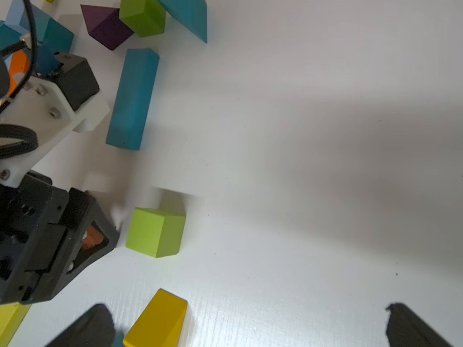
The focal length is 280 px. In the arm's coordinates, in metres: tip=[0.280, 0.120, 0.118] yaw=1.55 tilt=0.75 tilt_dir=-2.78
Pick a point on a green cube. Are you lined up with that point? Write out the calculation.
Green cube: at (156, 227)
Where the gripper would land if lowered straight down: (293, 277)
Offset right in the picture ≈ -0.097 m
Offset up in the picture ≈ 0.032 m
Picture right, in the arm's axes = (cos(yaw), sin(yaw)) = (cos(1.55), sin(1.55)) = (0.021, 1.000)
Picture up, in the arm's axes = (-sin(yaw), cos(yaw)) = (-1.000, 0.021)
Move = offset right × picture right + offset up × picture up = -0.097 × (0.021, 1.000) + 0.032 × (-1.000, 0.021) = (-0.034, -0.096) m
New position = tip + move = (0.280, 0.120) + (-0.034, -0.096) = (0.246, 0.024) m
Distance to move = √((-0.034)² + (-0.096)²) = 0.102 m
Lined up (within 0.02 m)? 0.102 ≥ 0.02, so no
